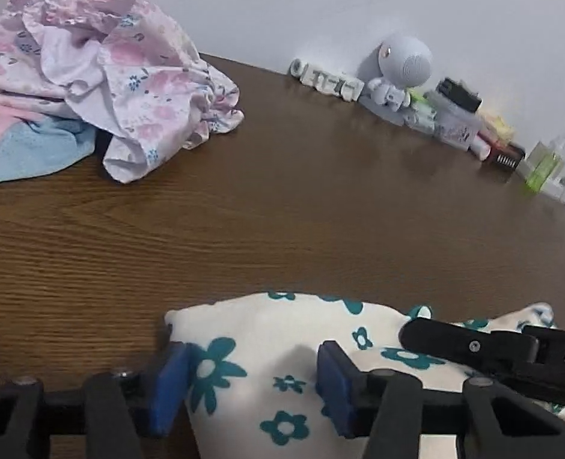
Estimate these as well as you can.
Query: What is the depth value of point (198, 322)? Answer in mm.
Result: 168 mm.
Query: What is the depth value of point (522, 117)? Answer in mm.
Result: 870 mm.
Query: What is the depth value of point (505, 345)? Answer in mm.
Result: 168 mm.
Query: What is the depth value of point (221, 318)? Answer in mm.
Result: 169 mm.
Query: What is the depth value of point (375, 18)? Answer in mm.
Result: 615 mm.
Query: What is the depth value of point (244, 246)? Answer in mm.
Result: 267 mm.
